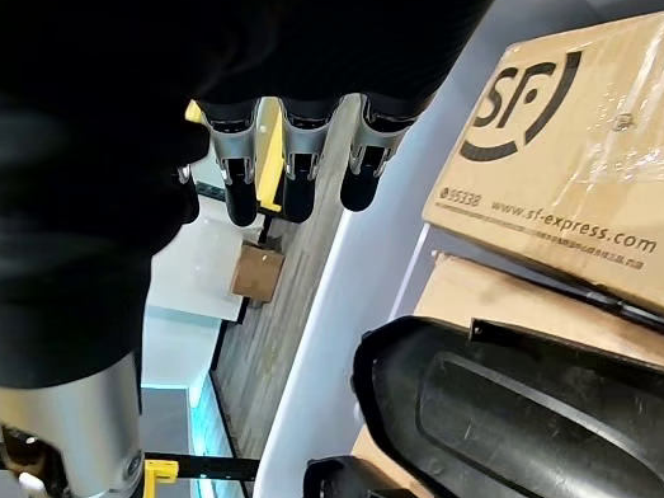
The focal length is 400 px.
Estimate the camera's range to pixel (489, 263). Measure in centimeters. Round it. around 33 centimeters
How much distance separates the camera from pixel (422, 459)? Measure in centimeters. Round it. around 30 centimeters
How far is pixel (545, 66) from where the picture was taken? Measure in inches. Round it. around 11 inches
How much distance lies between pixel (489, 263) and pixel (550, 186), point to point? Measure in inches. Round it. around 4 inches
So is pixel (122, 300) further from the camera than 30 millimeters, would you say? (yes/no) yes
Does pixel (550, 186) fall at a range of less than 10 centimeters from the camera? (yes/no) no
